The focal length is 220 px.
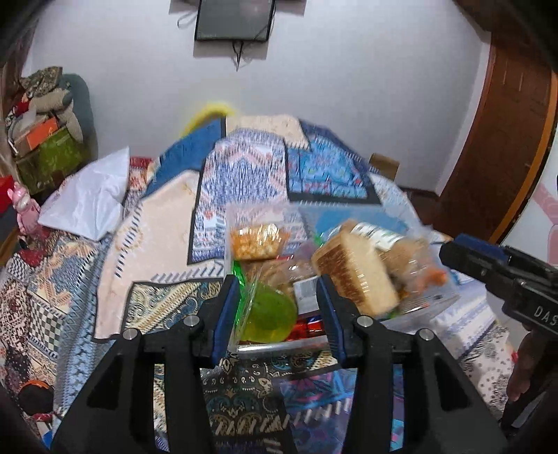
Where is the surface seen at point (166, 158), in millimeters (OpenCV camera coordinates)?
(-307, -182, 503)

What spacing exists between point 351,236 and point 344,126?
137.0 cm

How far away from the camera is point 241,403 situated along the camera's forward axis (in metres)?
0.145

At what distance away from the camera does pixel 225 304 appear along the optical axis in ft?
0.286

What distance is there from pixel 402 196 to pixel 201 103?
3.809 ft

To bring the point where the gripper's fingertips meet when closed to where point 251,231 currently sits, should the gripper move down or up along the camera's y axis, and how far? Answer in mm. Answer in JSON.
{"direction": "up", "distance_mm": 29}

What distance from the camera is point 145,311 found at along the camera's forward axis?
19.9 centimetres

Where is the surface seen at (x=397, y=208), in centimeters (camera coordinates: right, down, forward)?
(29.1, -4.2, 47.2)

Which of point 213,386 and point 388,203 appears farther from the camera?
point 388,203

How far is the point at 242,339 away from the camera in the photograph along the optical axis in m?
0.138

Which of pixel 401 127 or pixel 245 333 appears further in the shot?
pixel 401 127

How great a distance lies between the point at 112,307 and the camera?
18.9cm

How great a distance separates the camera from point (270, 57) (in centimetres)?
93.3

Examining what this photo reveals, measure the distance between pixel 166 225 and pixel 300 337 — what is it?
0.253m

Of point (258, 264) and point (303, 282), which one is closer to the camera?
point (303, 282)

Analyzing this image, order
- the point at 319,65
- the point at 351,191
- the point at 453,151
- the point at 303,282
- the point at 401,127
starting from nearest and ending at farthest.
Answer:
the point at 303,282, the point at 351,191, the point at 319,65, the point at 401,127, the point at 453,151

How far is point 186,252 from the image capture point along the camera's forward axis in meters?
0.274

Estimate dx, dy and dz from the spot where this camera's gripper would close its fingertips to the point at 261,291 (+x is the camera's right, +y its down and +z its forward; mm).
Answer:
(-13, 13, 19)

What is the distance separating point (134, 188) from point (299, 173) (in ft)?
1.943

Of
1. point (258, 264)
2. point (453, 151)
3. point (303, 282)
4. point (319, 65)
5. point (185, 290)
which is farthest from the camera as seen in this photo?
point (453, 151)

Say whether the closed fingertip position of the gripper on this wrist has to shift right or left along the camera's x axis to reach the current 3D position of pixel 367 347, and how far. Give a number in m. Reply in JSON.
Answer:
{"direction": "right", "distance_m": 0.030}

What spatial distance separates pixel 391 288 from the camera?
6.17 inches

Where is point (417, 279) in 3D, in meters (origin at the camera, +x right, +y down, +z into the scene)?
(0.142, 0.055, 0.183)

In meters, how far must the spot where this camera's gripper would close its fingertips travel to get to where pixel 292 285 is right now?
0.043

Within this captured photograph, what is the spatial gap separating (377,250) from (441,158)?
2.111 m

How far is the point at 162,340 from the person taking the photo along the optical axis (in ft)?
0.211

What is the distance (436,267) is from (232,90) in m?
1.271
